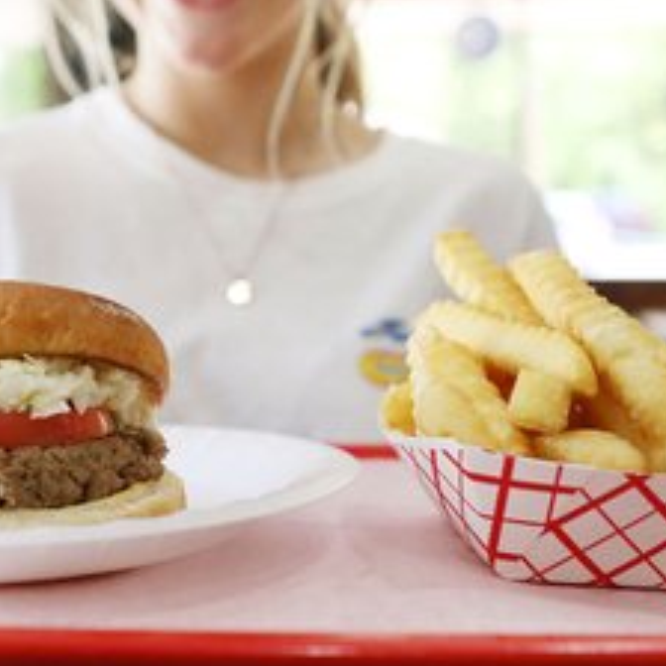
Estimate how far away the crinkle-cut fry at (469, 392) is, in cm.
34.9
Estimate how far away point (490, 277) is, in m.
0.39
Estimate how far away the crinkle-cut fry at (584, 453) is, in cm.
32.3
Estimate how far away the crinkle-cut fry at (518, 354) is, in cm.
34.3
